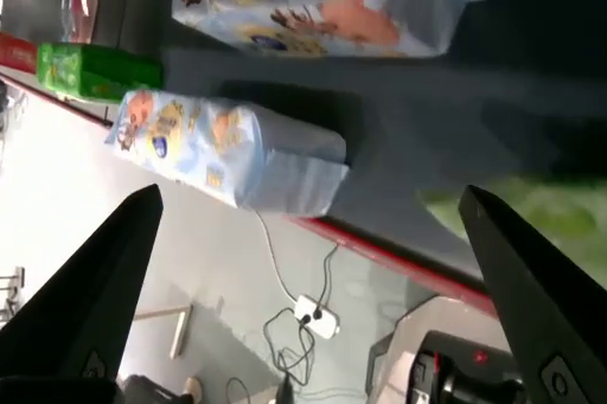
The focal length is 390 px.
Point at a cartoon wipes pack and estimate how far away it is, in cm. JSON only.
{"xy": [260, 159], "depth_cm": 25.9}
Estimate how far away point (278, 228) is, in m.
1.589
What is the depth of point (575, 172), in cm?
22.6
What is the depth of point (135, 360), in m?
2.203
